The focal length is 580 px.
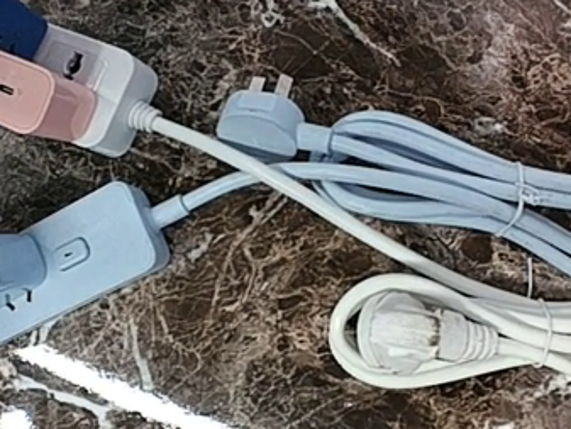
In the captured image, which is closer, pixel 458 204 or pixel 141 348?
pixel 458 204

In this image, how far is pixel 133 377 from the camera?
27.5 cm

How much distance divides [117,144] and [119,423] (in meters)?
0.140

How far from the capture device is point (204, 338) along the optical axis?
0.890 feet

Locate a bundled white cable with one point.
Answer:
(510, 338)

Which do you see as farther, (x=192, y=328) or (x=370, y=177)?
(x=192, y=328)

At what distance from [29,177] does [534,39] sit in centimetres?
26.6

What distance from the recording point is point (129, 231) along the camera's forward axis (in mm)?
250

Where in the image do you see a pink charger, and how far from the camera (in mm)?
(27, 92), 208 mm

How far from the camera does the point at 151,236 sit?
252mm

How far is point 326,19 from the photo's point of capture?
272 millimetres

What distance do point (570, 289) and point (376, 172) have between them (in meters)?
0.110

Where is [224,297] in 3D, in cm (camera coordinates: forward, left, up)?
(27.1, 2.9, -3.9)

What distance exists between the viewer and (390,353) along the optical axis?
0.216 metres

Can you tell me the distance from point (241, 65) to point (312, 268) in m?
0.103

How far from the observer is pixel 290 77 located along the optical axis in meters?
0.273

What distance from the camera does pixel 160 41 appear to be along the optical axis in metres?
0.281

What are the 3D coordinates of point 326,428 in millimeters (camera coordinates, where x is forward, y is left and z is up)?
(262, -20, -101)

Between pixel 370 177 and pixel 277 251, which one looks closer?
pixel 370 177

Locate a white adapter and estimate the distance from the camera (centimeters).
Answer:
(104, 83), 24.9 centimeters
